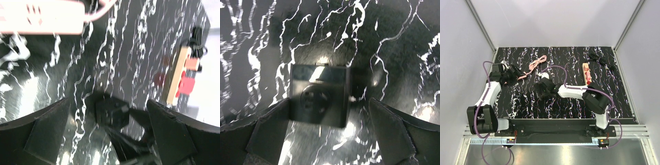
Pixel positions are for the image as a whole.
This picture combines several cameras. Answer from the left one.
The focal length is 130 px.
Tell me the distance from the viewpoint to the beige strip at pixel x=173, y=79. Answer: 0.579 metres
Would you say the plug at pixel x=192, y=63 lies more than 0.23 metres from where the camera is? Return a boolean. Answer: True
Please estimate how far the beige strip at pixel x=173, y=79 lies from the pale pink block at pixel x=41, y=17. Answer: 0.548 metres
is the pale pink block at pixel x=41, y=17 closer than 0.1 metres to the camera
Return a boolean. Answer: False
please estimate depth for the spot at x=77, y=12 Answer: 0.208 metres
